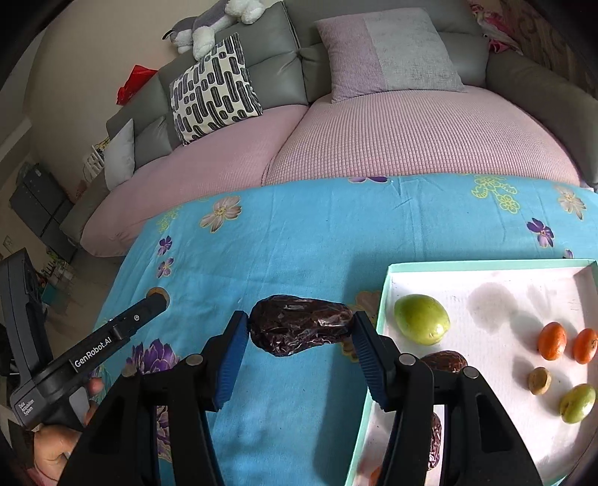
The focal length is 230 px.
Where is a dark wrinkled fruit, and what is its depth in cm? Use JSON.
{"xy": [285, 324], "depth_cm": 10.3}
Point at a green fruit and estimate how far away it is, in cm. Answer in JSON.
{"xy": [422, 319], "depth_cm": 15.1}
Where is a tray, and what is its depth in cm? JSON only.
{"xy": [486, 313], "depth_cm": 15.4}
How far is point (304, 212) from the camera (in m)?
0.309
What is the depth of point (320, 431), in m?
0.155
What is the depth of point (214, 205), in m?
0.402
